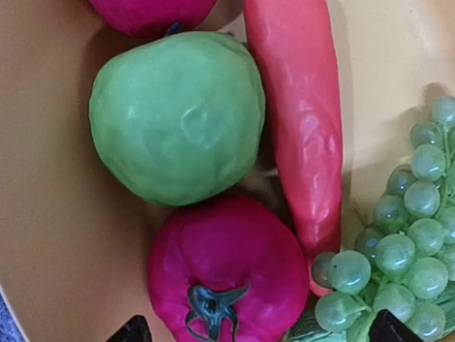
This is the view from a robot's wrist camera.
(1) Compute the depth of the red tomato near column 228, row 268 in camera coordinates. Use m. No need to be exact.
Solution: 0.12 m
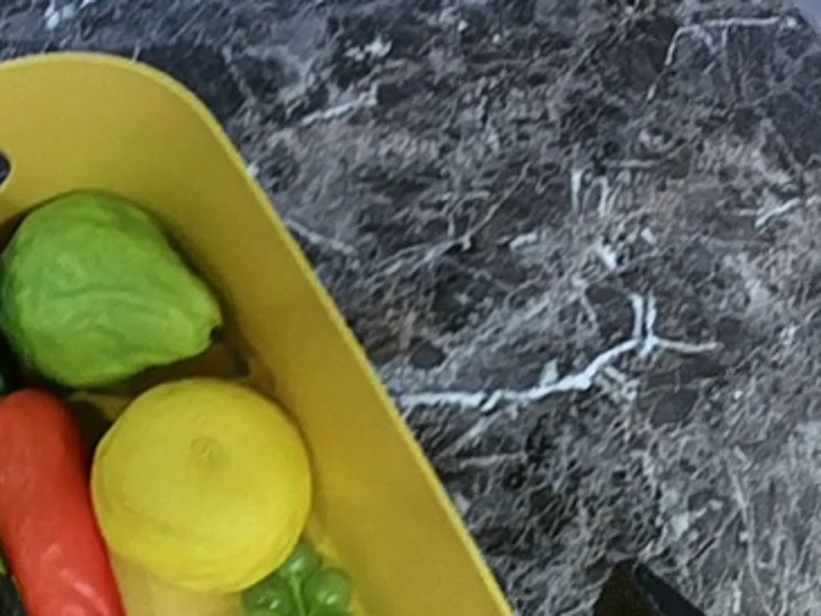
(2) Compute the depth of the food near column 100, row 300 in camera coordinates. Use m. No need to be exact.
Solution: 0.25 m
